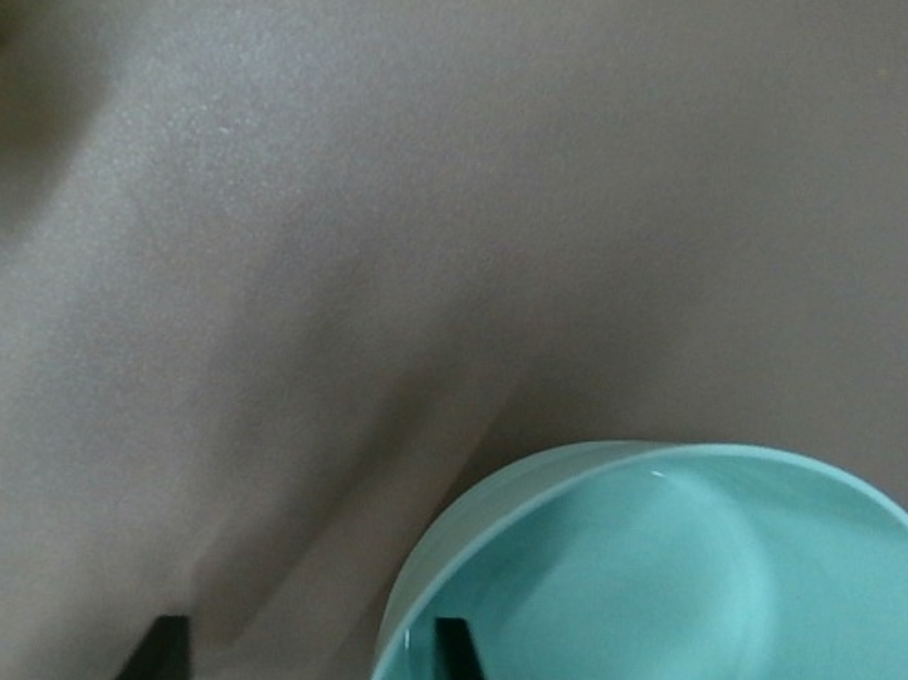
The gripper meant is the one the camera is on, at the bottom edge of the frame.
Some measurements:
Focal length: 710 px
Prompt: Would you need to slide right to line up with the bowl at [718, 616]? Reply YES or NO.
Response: YES

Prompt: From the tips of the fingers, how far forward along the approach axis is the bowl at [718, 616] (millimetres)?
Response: 8

